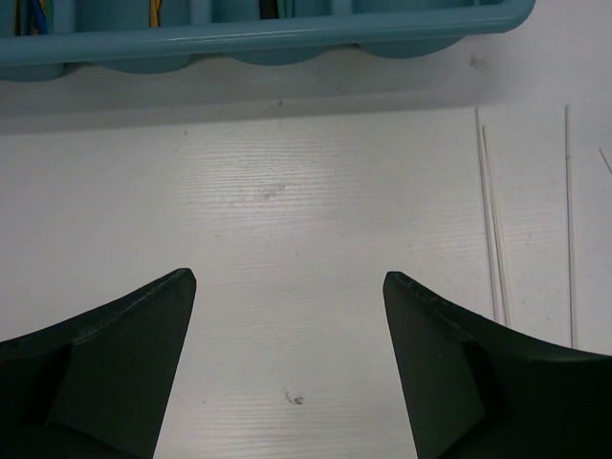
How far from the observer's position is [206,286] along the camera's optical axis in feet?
1.116

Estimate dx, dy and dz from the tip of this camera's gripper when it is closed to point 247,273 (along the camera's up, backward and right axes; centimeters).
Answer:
(-1.7, -19.1, -4.5)

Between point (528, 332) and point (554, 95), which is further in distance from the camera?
point (554, 95)

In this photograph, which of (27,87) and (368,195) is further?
(27,87)

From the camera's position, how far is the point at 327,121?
35.3cm

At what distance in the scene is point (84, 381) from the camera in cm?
7.6

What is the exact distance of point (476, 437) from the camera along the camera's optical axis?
0.243 ft

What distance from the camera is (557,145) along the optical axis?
0.343 metres

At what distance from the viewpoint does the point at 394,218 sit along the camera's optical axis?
0.341m

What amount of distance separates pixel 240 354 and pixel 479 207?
254 mm

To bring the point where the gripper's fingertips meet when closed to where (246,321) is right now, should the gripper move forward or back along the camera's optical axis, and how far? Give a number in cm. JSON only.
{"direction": "forward", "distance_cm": 18.6}

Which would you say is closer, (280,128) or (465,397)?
(465,397)

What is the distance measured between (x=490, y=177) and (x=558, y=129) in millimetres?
80

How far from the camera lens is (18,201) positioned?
35.6 centimetres

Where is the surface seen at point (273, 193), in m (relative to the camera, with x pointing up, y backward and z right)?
(0.039, -0.347, -0.026)

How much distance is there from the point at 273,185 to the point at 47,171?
22.1cm

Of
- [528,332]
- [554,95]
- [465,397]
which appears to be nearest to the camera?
[465,397]

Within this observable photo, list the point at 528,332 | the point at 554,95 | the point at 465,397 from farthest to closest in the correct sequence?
the point at 554,95, the point at 528,332, the point at 465,397

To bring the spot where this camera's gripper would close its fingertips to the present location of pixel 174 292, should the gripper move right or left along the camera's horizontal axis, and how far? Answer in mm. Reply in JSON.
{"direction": "left", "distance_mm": 39}

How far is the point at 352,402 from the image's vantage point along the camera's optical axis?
0.324 meters

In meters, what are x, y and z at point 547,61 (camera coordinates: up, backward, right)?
(0.166, -0.352, 0.234)

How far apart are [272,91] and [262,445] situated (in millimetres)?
323

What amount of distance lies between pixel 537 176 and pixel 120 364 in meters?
0.371

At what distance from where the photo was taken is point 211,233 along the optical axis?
345 mm

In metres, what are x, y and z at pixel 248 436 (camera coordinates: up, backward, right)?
(-0.175, -0.323, -0.047)

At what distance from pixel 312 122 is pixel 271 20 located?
0.341 ft

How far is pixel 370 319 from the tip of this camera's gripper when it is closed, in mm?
202
